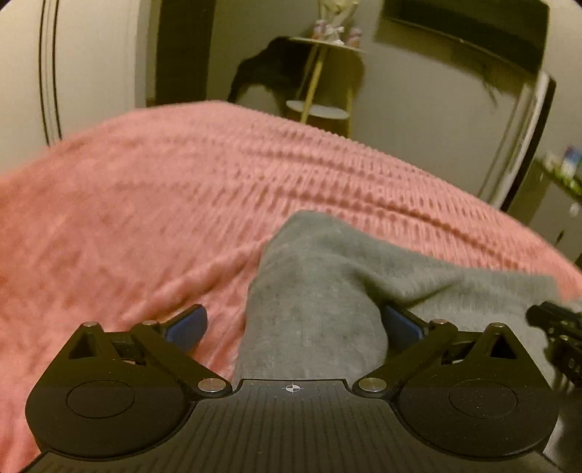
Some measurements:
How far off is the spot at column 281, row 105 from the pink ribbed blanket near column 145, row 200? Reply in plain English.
Measured in 3D, the distance from the pink ribbed blanket near column 145, row 200 to the spot at column 281, row 105 is 1.63 meters.
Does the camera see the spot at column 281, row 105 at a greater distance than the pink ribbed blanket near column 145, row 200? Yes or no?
yes
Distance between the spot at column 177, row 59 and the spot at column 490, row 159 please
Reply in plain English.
Going straight from the spot at column 177, row 59 to the spot at column 490, row 159 covers 2.87 meters.
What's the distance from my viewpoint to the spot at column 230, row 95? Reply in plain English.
Seen from the camera, the spot at column 230, row 95 lies at a depth of 1.68 meters.
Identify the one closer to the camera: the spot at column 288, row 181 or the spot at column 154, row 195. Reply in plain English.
In this photo, of the spot at column 288, row 181 and the spot at column 154, row 195, the one closer to the camera is the spot at column 154, row 195.
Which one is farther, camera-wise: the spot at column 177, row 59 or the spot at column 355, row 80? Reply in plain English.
Seen from the camera, of the spot at column 177, row 59 and the spot at column 355, row 80 the further one is the spot at column 177, row 59.
